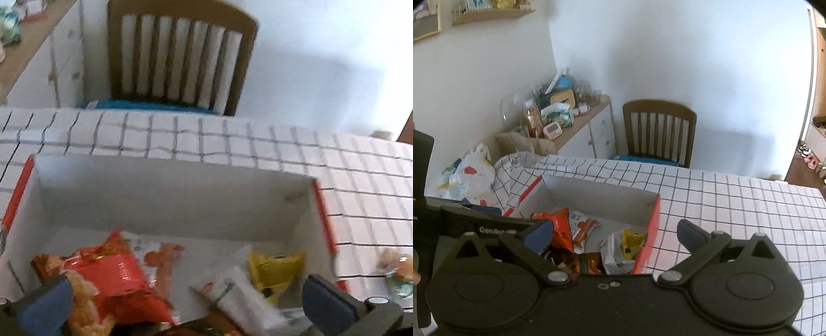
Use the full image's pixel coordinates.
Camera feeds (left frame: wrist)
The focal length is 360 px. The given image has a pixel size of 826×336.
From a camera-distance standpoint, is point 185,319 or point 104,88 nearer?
point 185,319

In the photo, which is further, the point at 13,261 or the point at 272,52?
the point at 272,52

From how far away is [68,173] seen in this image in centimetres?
32.0

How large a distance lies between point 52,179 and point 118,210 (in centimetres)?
7.3

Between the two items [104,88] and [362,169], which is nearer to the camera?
[362,169]

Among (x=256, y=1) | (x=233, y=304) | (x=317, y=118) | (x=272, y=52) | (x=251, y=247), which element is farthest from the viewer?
(x=317, y=118)

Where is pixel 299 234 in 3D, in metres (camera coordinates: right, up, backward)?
(0.094, -0.065, -0.352)

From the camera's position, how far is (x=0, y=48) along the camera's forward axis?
0.558m

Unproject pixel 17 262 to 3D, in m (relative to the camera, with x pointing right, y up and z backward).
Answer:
(-0.157, -0.077, -0.266)

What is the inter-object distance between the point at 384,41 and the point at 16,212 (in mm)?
1223

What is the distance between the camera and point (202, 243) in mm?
380

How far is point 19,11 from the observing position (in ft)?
2.350

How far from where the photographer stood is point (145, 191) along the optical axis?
1.114 ft

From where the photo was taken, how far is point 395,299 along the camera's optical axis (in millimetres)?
358

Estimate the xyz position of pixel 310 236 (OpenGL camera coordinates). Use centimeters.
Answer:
(9.7, -6.2, -32.3)

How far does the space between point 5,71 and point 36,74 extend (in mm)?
105

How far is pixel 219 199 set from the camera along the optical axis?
1.147 feet

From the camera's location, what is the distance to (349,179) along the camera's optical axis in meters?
0.500

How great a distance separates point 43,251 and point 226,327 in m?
0.201

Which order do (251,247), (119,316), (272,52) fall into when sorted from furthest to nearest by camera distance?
(272,52), (251,247), (119,316)

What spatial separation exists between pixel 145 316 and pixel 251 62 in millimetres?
1010

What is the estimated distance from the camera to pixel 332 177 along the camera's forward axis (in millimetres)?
498

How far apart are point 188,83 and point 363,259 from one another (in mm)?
839
